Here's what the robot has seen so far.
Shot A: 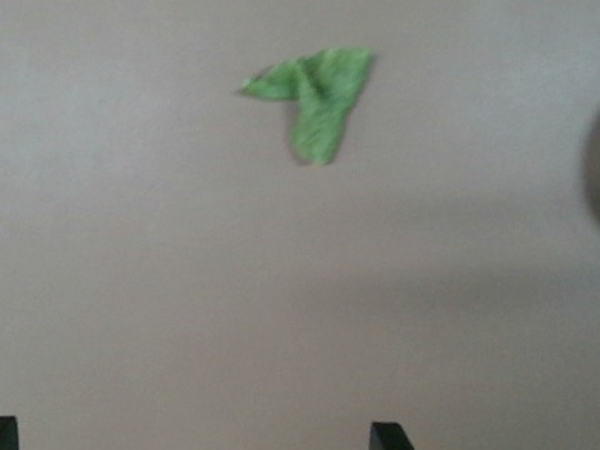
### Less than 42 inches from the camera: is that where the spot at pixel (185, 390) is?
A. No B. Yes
B.

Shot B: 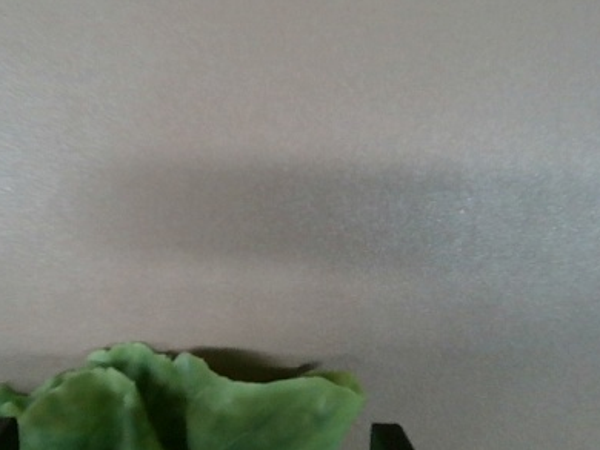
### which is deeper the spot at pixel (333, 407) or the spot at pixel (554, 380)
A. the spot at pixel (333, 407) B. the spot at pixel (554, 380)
B.

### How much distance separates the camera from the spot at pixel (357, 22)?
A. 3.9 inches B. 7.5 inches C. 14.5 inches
B.

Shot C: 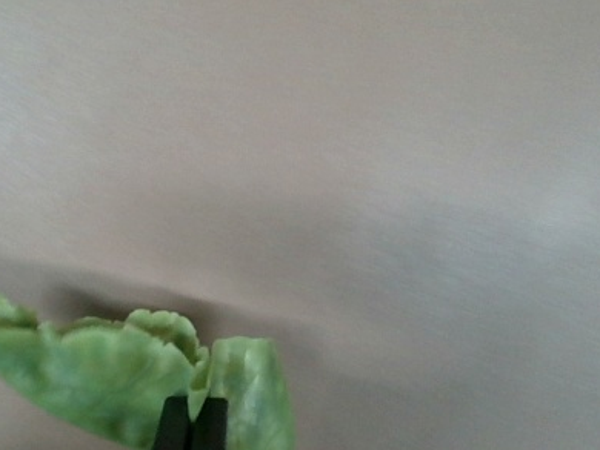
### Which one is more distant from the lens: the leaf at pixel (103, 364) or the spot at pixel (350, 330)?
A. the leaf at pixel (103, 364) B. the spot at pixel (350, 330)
B.

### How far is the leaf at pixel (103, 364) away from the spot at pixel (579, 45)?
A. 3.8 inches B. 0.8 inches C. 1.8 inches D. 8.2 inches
D.

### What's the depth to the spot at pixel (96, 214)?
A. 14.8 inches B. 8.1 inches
B.

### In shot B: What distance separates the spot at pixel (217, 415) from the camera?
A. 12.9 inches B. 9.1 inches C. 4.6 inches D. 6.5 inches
D.

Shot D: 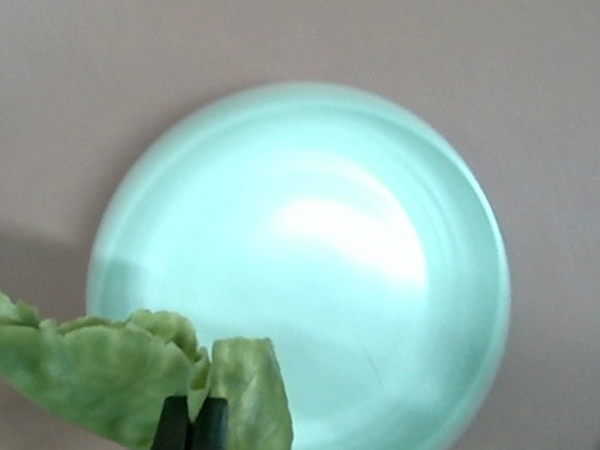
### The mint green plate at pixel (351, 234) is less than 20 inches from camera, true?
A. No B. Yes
B.

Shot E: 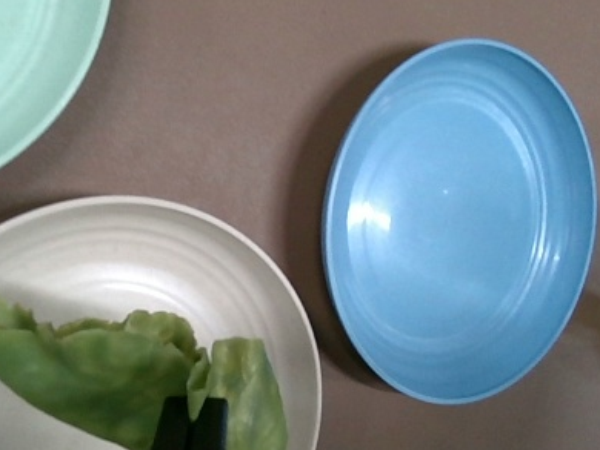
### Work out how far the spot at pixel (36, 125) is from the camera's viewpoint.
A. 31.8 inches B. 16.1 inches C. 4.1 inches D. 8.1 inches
D.

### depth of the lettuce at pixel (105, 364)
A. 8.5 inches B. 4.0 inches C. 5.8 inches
C.

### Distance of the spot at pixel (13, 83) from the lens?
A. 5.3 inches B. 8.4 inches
B.

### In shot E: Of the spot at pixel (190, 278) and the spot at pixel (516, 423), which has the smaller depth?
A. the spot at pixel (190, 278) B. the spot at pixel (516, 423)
A.

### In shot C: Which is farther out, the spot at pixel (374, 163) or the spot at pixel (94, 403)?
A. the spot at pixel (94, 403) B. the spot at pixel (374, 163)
B.

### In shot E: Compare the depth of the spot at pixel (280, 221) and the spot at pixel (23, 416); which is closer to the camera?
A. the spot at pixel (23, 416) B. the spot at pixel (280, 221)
A.

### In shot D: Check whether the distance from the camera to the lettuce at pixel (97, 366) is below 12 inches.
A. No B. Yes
B.

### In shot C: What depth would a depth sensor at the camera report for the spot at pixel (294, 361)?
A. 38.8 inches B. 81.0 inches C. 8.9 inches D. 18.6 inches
C.

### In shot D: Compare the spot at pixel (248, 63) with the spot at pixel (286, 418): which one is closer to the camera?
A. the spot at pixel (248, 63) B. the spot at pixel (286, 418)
B.

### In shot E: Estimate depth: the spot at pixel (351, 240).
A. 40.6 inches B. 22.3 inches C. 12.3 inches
C.

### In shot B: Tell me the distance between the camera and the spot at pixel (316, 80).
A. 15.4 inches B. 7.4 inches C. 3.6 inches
B.

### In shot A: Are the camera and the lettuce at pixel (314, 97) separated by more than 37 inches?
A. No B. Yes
A.

